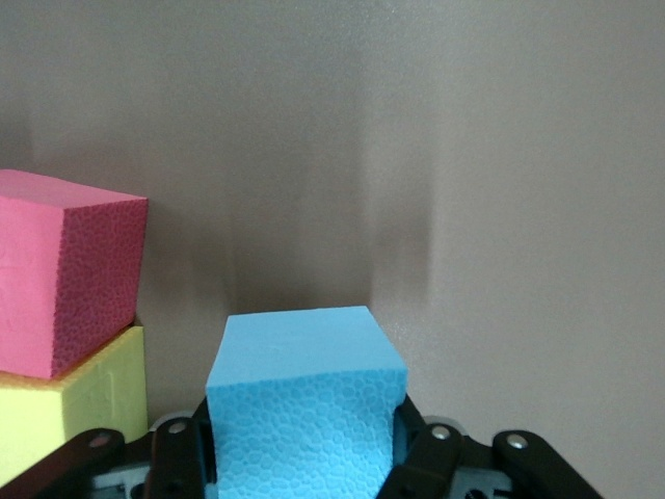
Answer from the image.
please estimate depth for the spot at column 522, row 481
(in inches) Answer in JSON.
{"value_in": 3.6}
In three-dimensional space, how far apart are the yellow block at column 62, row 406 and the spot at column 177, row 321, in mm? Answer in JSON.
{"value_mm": 62}
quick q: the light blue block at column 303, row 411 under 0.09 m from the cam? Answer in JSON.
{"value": false}
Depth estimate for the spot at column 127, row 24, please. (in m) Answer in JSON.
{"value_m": 0.169}
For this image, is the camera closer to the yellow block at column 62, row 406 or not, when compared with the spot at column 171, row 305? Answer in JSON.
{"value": true}
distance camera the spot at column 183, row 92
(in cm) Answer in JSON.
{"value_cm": 17.4}
